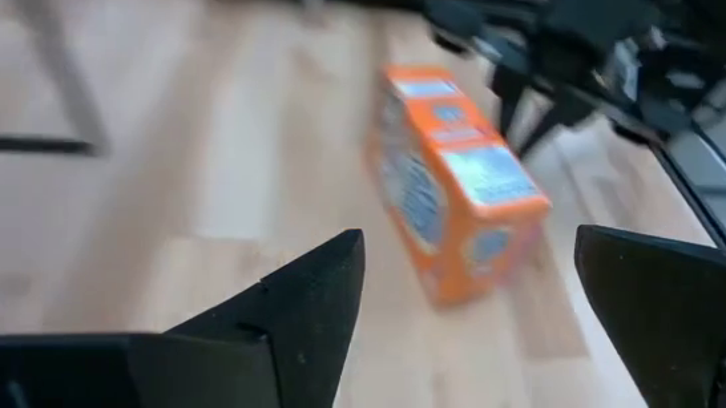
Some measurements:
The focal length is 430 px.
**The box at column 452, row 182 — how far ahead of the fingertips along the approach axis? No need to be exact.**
~9 centimetres

